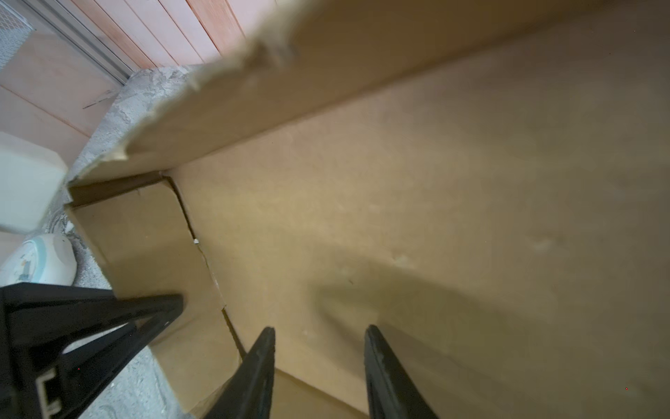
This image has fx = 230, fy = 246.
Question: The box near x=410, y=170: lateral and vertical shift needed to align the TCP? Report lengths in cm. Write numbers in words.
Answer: right: three centimetres; up: six centimetres

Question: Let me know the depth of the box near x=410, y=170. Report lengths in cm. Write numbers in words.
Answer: seven centimetres

